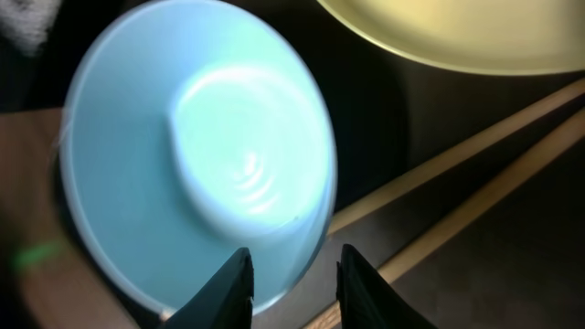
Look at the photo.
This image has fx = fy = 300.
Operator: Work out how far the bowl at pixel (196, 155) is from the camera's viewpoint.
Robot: 15.9 centimetres
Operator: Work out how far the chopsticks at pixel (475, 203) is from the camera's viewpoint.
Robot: 12.0 centimetres
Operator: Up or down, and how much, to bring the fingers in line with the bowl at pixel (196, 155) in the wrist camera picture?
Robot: 0.9 centimetres up
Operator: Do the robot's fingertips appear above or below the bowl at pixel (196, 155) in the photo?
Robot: below
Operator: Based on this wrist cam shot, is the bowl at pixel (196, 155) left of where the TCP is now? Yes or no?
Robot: yes
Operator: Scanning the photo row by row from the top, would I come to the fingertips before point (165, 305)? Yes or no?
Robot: yes
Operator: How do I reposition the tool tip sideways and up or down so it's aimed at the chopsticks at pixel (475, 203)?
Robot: 7.6 centimetres to the right / 0.6 centimetres up
